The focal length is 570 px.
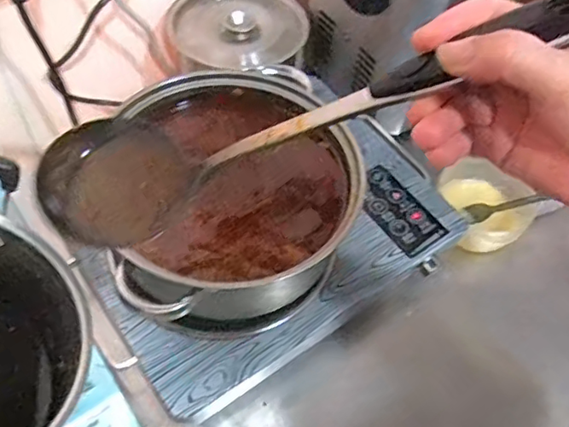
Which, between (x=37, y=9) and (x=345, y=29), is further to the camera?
(x=345, y=29)

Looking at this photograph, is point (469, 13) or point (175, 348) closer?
point (469, 13)

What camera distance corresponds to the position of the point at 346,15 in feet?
2.26

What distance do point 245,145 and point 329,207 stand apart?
0.18 meters

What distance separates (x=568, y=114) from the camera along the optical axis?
254 millimetres

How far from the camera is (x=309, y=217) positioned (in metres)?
0.50

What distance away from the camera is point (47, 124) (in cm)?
74.2

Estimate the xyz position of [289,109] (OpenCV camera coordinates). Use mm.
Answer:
(5, -101, 557)

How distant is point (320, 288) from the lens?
0.55m

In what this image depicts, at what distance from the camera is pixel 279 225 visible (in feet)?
1.59

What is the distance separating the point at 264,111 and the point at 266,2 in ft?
0.85

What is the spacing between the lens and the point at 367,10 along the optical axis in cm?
65.9

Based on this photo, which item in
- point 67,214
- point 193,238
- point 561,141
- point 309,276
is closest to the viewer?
point 561,141

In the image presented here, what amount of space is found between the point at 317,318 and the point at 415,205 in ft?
0.56

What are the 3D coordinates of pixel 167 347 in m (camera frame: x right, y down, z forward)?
(-0.107, 0.123, 0.522)

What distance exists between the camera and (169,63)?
0.76 meters

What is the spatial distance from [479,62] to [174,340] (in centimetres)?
37.6

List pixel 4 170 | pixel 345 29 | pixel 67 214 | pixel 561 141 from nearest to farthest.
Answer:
pixel 561 141, pixel 67 214, pixel 4 170, pixel 345 29

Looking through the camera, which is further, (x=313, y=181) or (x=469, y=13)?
(x=313, y=181)

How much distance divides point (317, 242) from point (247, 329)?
107 millimetres

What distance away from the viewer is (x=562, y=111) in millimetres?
255

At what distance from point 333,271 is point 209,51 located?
0.34 m

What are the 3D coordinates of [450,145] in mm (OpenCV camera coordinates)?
(82, -33, 281)
